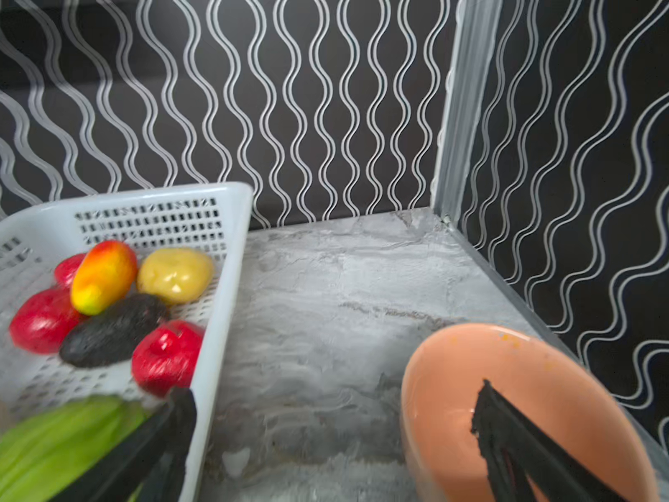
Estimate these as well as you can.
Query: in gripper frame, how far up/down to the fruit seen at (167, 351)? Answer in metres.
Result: down: 0.083 metres
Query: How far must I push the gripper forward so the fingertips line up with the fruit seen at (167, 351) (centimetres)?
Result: 10.1 centimetres
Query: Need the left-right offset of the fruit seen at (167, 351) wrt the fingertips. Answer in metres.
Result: left: 0.130 metres
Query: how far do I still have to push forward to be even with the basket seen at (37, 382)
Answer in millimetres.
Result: 120 millimetres
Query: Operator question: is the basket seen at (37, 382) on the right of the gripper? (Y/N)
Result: N
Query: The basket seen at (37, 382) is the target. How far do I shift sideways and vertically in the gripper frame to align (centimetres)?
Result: left: 27.6 centimetres, down: 13.9 centimetres
